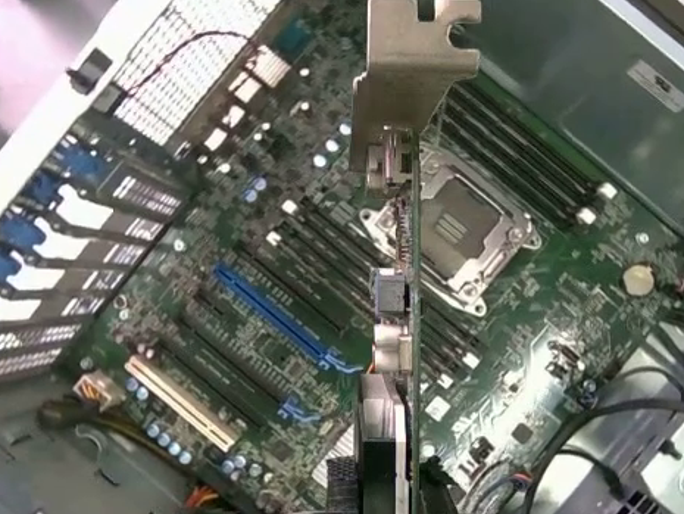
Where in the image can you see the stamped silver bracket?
(414, 74)

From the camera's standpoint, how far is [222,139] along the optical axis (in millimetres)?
374

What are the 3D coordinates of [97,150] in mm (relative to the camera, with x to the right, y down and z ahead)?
(-113, -49, 276)

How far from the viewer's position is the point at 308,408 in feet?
1.223

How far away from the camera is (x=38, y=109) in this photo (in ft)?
0.785

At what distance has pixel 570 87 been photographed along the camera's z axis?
31.5cm

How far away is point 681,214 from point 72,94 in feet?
1.091

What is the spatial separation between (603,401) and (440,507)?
11.37 inches

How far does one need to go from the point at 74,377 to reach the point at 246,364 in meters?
0.118

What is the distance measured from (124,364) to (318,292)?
0.138m

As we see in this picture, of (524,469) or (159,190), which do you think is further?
(524,469)

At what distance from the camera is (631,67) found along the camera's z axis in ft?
0.838

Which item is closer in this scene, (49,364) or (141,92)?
(141,92)

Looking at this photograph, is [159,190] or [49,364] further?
[49,364]

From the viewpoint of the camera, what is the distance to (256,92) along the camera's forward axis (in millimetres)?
360

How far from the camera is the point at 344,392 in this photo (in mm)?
372

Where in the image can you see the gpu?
(397, 326)

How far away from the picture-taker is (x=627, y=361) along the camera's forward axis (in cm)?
36.6

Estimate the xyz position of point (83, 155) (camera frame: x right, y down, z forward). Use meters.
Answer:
(-0.117, -0.046, 0.269)
